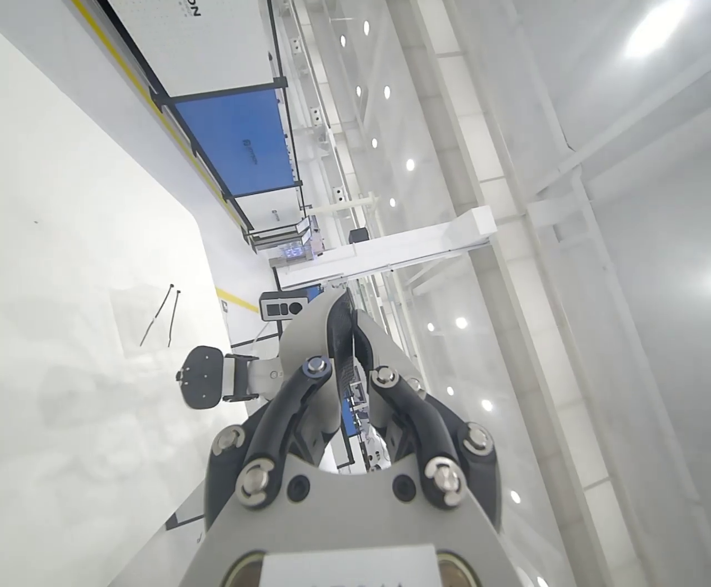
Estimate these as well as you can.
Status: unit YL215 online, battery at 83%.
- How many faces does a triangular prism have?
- A triangular prism has five faces.
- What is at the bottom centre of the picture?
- A robotic gripper
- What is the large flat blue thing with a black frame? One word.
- Panel
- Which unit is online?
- YL215
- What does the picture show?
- A grey and black robotic gripper in a bright white room, with two thin black strips on a white surface to the left and blue and white panels behind.
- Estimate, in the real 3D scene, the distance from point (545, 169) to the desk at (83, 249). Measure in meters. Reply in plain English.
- About 3.84 m.
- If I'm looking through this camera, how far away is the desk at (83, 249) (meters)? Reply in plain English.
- Depth: 0.30 m.
